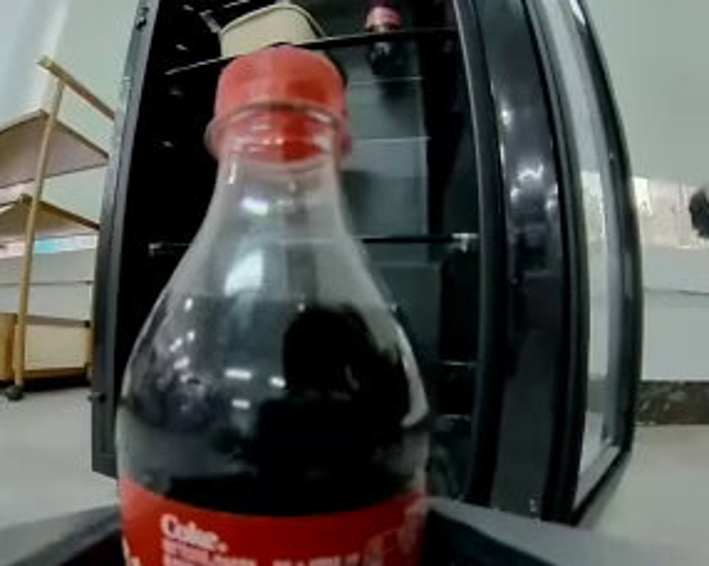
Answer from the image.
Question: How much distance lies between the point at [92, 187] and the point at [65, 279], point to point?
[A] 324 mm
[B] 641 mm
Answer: [A] 324 mm

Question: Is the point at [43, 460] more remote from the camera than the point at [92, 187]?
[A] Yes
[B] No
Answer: [B] No

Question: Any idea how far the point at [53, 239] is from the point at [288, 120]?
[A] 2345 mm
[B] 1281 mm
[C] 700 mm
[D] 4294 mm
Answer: [B] 1281 mm

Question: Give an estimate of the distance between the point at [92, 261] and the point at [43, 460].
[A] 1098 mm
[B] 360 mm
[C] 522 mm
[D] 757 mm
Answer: [D] 757 mm

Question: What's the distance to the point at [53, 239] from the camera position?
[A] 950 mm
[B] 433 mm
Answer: [A] 950 mm

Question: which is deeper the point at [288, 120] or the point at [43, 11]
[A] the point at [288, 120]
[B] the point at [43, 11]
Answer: [B] the point at [43, 11]

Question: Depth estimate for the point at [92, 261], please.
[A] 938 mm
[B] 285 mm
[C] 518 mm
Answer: [A] 938 mm

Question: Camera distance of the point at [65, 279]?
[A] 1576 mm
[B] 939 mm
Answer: [B] 939 mm

